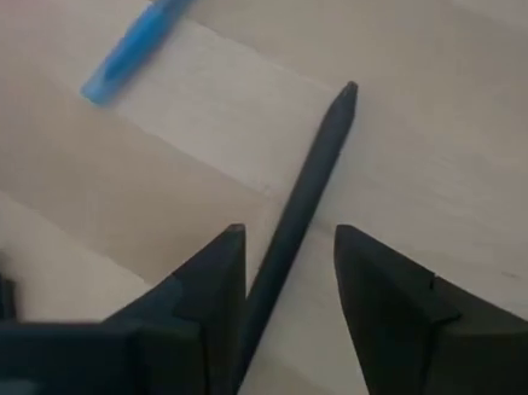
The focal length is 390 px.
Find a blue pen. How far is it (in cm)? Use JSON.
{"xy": [145, 36], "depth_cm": 16.0}
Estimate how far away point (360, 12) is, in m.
0.155
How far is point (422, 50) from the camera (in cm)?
15.0
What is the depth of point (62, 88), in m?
0.165
